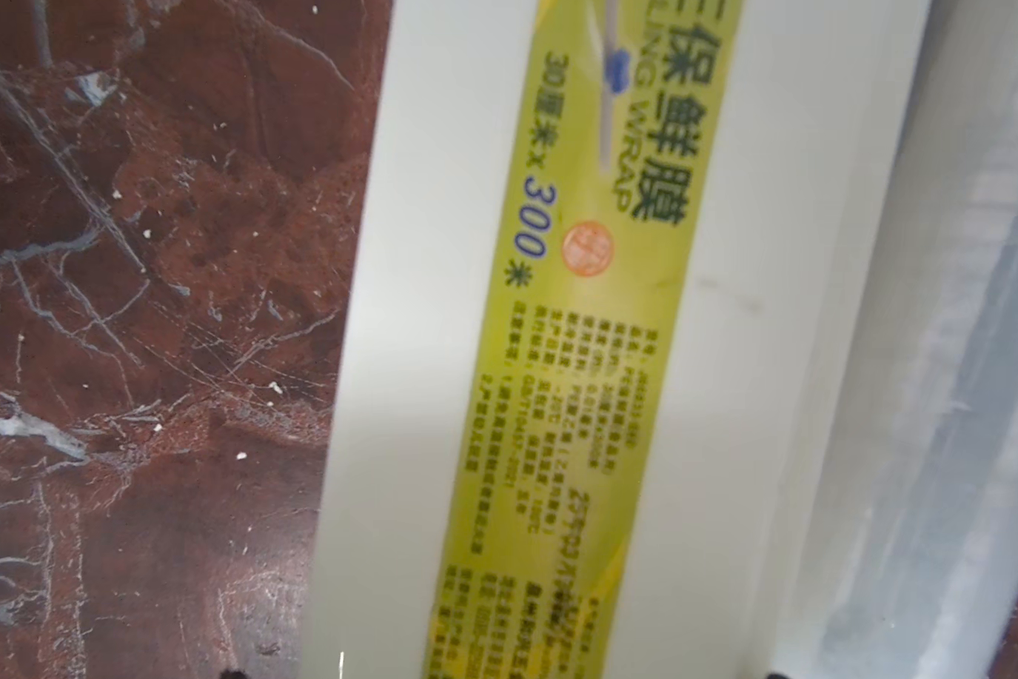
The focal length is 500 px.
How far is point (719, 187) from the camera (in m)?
0.082
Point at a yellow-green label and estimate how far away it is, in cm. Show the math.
Pixel: (631, 44)
Edges: (473, 386), (653, 422)
Size in the image = sqrt((653 - 473)^2 + (422 - 386)^2) = 184 px
Real size: about 3.1 cm
Depth = focal length * real size / size in the image = 500 * 3.1 / 184 = 8.4 cm
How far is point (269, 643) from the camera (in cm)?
18.4
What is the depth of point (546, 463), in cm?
8.6
